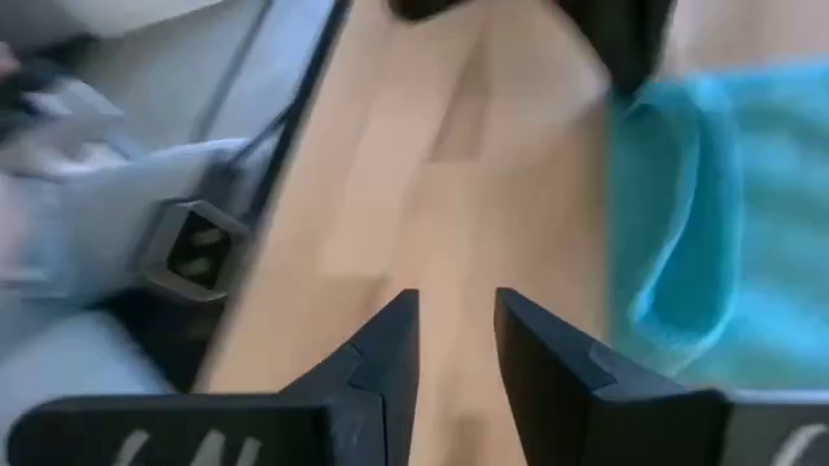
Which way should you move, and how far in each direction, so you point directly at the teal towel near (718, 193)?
Right 4.2 inches / up 0.6 inches
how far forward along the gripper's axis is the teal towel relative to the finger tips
About 2.4 inches
